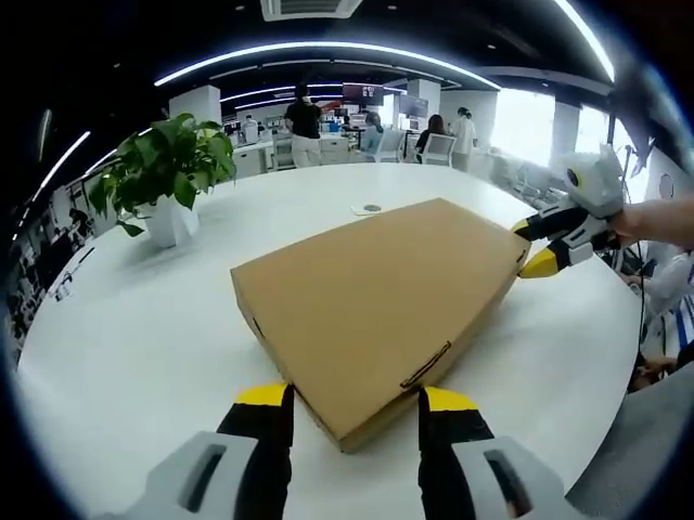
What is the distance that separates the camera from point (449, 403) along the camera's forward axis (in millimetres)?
84

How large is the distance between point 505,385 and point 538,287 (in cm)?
21.8

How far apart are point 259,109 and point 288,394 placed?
6673mm

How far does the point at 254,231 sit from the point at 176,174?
20.5 cm

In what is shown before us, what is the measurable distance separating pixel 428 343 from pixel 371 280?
56 millimetres

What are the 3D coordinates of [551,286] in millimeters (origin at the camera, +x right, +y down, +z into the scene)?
(350, 7, 302)

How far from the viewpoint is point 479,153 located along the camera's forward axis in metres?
3.074

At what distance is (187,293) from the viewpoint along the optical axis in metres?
0.281

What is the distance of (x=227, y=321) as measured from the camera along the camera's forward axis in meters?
0.245

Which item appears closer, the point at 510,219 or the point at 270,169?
the point at 510,219

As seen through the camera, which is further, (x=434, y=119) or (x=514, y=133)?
(x=514, y=133)

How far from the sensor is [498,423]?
152 millimetres

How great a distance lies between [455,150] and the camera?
269.3 centimetres

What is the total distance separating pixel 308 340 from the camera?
0.373 ft

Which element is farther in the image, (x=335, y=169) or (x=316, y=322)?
(x=335, y=169)

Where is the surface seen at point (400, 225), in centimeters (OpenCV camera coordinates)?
(4.0, -5.3, 20.6)

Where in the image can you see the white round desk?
(141, 359)

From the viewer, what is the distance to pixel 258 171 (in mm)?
2505
